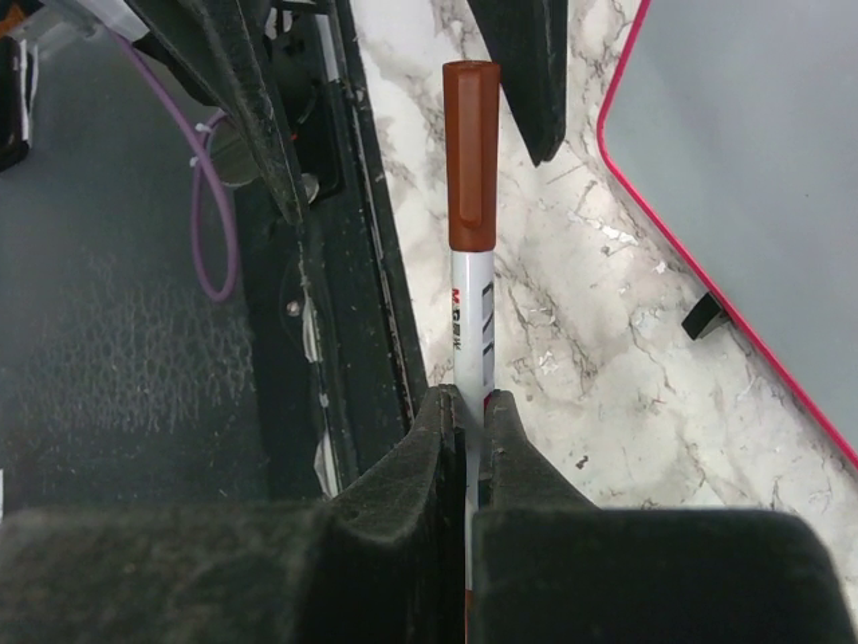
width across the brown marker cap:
1.1 cm.
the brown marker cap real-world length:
4.0 cm.
